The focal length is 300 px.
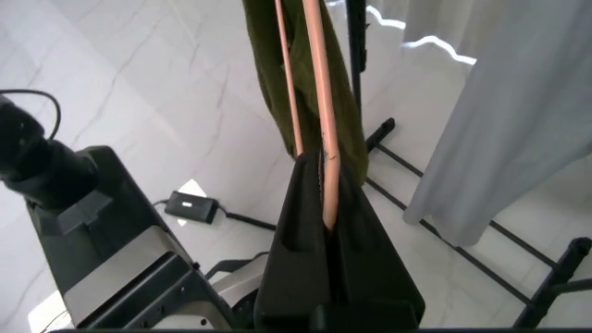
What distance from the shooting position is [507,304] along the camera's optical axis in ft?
2.875

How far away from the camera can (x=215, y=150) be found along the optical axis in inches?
53.95

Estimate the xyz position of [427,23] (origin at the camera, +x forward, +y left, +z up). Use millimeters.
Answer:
(1318, -594, 641)

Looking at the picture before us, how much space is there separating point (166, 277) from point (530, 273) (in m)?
1.033

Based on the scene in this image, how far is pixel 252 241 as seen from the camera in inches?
44.29

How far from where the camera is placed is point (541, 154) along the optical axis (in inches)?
19.51

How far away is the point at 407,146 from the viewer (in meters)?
1.177

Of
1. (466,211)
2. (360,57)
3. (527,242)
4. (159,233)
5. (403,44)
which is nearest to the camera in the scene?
(159,233)

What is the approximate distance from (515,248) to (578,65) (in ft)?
2.636

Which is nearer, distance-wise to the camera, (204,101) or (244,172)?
(244,172)

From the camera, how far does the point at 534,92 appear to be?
36.0cm

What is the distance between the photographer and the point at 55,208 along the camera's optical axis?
1.382ft

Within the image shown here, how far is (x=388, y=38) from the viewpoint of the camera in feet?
4.786

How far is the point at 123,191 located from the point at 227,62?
135.2 cm

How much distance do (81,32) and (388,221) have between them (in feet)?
7.980

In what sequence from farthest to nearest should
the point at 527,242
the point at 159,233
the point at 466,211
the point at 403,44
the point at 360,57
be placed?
the point at 403,44
the point at 527,242
the point at 360,57
the point at 466,211
the point at 159,233

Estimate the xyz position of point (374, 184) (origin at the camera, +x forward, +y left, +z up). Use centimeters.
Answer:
(113.5, -30.3, -6.4)

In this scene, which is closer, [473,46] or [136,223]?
[136,223]

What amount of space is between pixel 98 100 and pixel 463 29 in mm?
1894

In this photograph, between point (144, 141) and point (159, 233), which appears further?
point (144, 141)

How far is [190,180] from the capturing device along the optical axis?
1.311m

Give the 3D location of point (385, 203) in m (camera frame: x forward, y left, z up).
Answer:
(1.100, -0.334, -0.130)

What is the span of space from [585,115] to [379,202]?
2.396 ft
